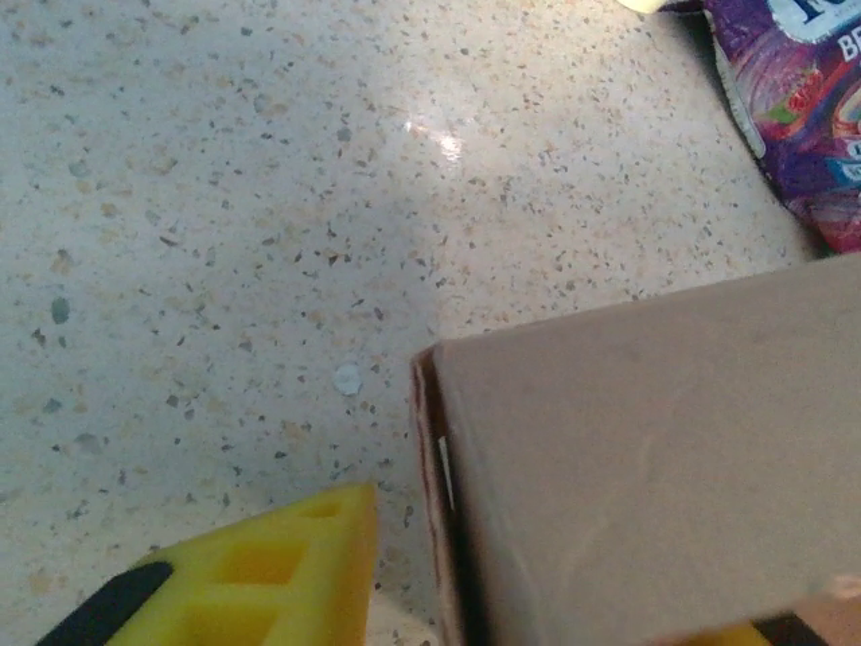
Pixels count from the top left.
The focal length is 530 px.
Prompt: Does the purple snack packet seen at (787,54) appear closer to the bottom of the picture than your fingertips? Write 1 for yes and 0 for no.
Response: 0

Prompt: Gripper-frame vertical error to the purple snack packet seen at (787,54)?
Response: up by 2.9 inches

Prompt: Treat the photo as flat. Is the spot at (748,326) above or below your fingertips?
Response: above

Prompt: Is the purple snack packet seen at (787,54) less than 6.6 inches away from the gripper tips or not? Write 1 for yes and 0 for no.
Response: 0

